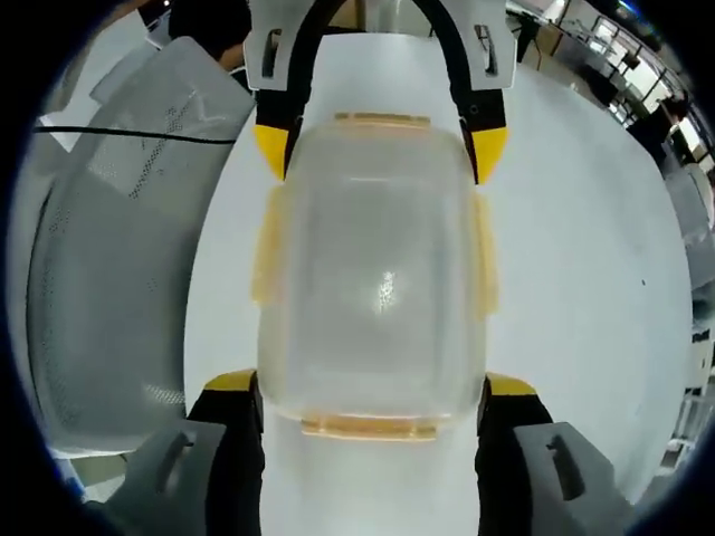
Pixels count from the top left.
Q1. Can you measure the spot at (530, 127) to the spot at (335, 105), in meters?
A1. 0.265m

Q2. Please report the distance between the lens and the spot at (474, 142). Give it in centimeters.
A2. It's 10.1cm away.

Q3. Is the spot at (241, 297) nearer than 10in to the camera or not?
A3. yes

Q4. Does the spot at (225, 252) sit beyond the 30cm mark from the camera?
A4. no

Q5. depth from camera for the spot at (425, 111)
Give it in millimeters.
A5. About 224mm.

